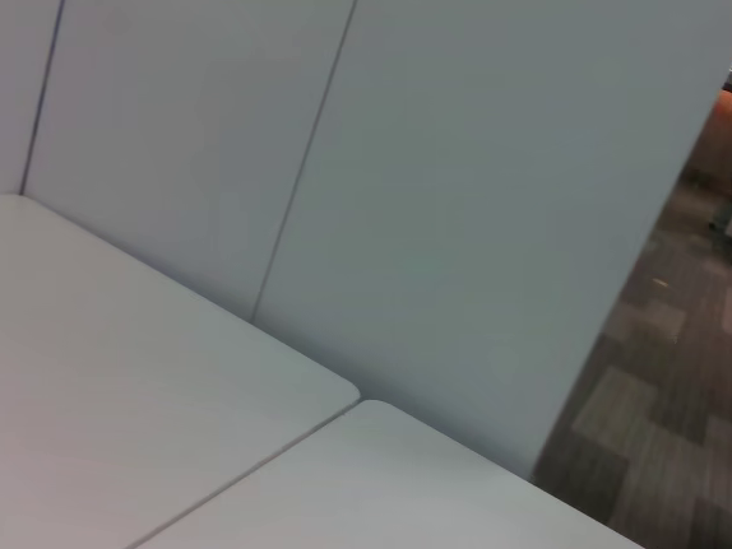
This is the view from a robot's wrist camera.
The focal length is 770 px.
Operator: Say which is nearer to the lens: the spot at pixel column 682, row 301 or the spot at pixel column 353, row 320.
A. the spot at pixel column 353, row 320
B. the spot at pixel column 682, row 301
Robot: A
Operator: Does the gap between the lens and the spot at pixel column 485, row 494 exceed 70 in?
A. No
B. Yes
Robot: A
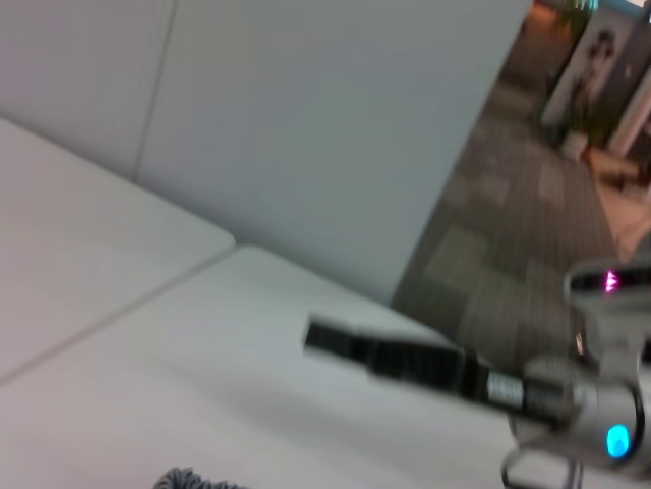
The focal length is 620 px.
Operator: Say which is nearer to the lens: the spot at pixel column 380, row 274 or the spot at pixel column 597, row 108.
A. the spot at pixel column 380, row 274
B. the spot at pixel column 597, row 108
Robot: A
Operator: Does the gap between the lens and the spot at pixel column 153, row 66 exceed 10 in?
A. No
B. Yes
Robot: B
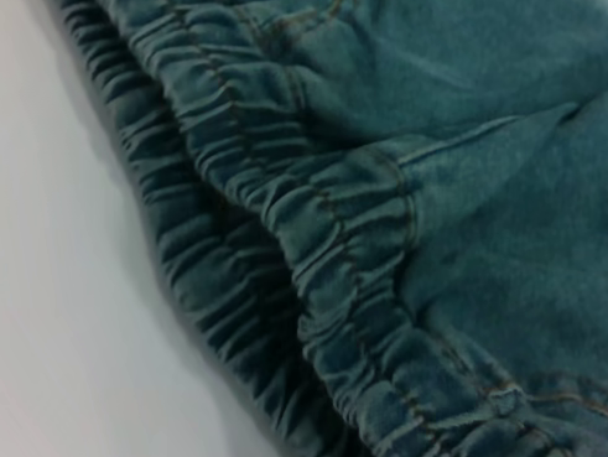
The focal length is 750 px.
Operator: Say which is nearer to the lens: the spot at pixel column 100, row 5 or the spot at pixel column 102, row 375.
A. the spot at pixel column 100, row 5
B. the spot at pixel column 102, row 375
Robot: B
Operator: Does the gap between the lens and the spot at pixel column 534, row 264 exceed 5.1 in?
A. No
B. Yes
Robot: B
